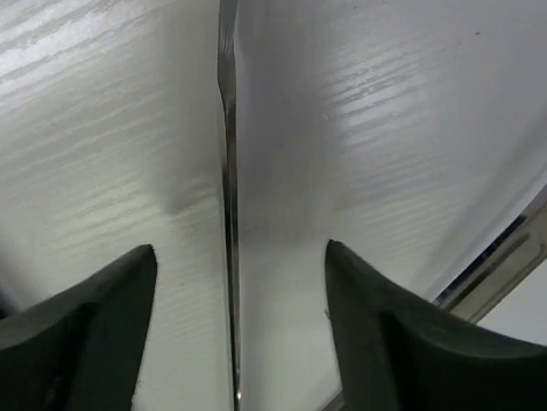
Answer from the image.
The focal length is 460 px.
Is the spot at pixel column 533, row 245 nearer the camera than the spot at pixel column 495, row 37, or is it the reverse?
A: the spot at pixel column 495, row 37
B: the spot at pixel column 533, row 245
Answer:
A
Which is nearer to us in this shot, the spot at pixel column 476, row 245 or the spot at pixel column 402, row 52?
A: the spot at pixel column 476, row 245
B: the spot at pixel column 402, row 52
Answer:
B
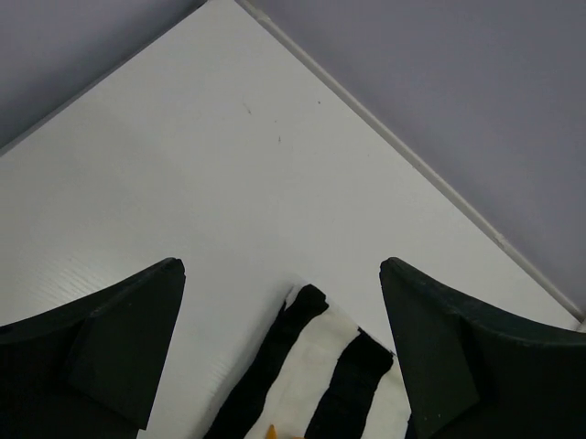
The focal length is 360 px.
Is the spot at pixel column 476, row 60 nearer the camera than the spot at pixel column 496, row 419, or is it the reverse?
A: the spot at pixel column 476, row 60
B: the spot at pixel column 496, row 419
Answer:
B
Which is nearer to us in this shot, the spot at pixel column 503, row 58 or the spot at pixel column 187, row 401?
A: the spot at pixel column 503, row 58
B: the spot at pixel column 187, row 401
Answer:
B
